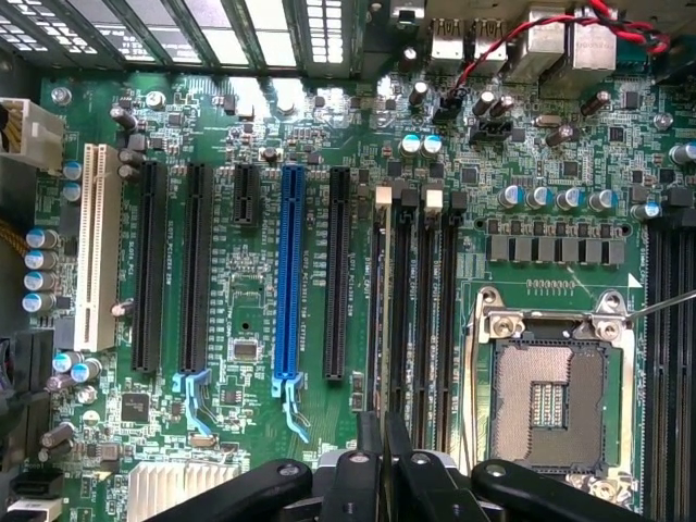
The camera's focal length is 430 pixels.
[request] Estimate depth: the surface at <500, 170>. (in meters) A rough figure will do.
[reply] Close to 0.19 meters.
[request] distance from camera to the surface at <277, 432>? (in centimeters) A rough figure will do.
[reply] Close to 19 centimeters.
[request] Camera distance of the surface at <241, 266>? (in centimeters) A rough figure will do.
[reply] 19 centimeters from the camera.
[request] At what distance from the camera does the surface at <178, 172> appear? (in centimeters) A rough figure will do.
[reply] It's about 19 centimeters away.
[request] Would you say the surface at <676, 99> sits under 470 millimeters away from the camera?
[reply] Yep.
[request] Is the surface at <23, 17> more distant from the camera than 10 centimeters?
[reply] Yep.
